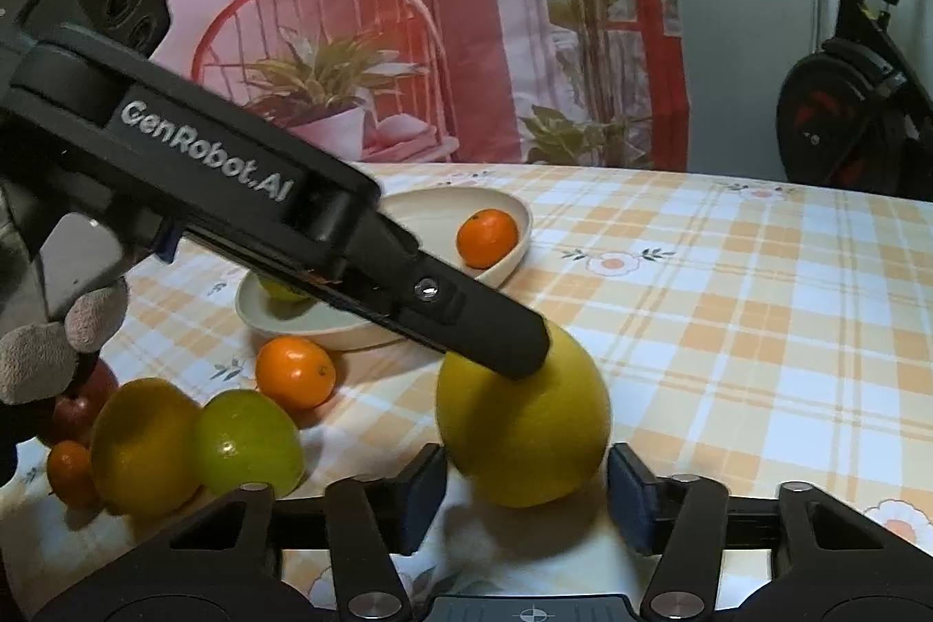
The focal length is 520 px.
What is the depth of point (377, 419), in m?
0.220
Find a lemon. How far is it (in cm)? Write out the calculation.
Location: (529, 438)
Edges: (444, 444), (607, 393)
Span in pixels = sqrt((607 - 444)**2 + (444 - 393)**2) = 171 px
True span ~ 5.1 cm
Depth = focal length * true span / span in pixels = 520 * 5.1 / 171 = 15.5 cm
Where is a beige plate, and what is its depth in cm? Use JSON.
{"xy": [434, 214], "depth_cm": 38.2}
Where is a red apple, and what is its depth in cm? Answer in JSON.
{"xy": [101, 379], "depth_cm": 22.2}
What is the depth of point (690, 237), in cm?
32.0
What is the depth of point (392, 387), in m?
0.238
